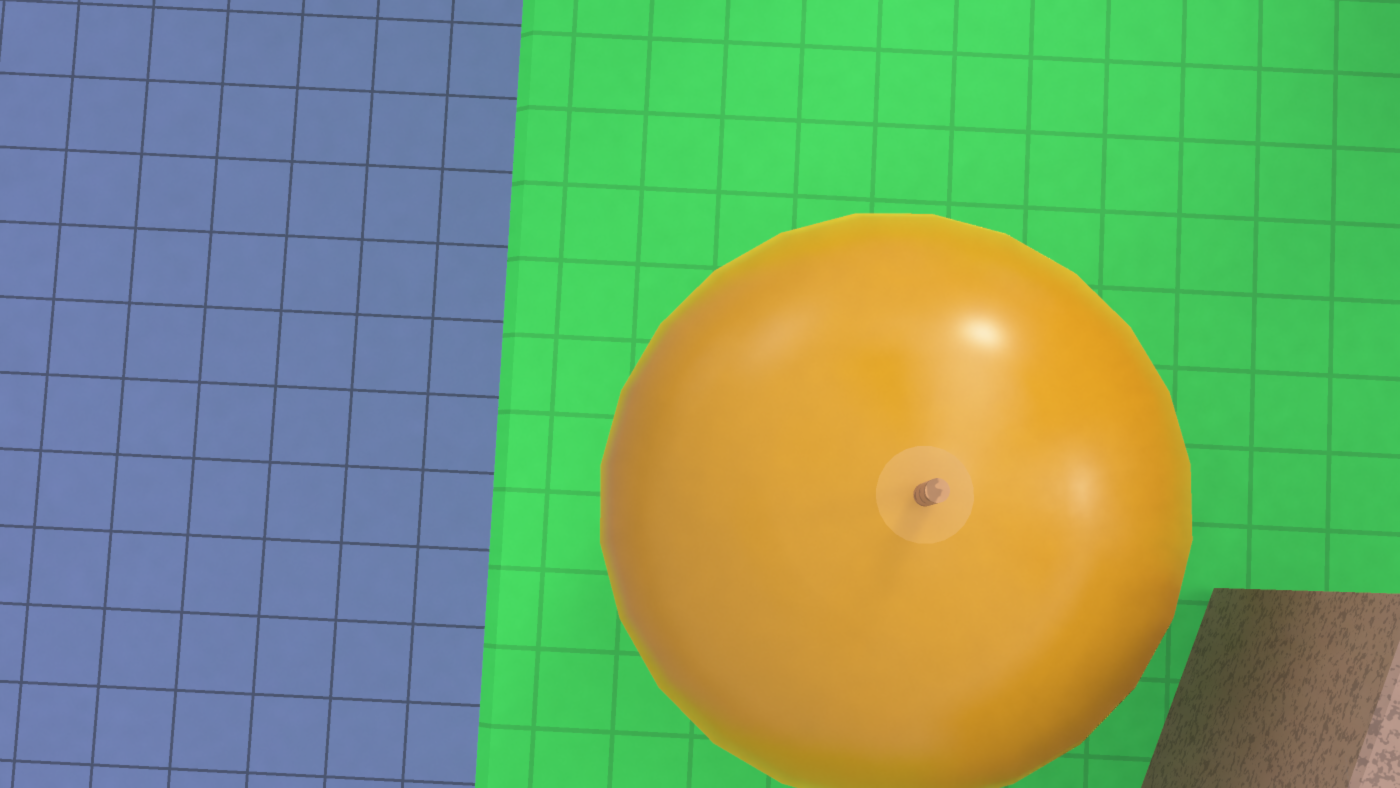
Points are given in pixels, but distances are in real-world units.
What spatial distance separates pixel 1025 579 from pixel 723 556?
33mm

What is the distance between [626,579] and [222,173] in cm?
83.2

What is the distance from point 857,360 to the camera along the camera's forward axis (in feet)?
0.652

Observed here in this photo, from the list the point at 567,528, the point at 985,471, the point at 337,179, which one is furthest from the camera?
the point at 337,179

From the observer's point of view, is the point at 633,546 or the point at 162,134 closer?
the point at 633,546

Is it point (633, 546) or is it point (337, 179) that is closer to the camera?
point (633, 546)

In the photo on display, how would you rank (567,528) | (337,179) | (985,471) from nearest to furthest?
(985,471)
(567,528)
(337,179)

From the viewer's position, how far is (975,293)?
204 mm

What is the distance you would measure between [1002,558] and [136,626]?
2.787 feet

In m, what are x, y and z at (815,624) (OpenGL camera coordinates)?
(0.012, -0.025, -0.197)

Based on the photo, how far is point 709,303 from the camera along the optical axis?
21.5 cm

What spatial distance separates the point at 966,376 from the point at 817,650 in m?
0.034

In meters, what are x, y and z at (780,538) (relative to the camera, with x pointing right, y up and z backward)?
(0.009, -0.015, -0.197)

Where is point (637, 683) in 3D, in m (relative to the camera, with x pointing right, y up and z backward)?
(-0.009, -0.041, -0.259)

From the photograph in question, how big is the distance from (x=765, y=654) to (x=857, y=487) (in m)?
0.021

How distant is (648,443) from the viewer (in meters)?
0.210

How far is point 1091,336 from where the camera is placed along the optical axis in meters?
0.207

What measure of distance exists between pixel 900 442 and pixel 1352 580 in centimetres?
9.9

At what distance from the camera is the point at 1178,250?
265 mm

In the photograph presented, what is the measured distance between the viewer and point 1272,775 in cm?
20.7

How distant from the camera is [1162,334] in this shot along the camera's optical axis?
26.4cm

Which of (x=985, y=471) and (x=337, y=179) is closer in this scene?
(x=985, y=471)

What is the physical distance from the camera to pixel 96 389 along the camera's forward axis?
38.70 inches
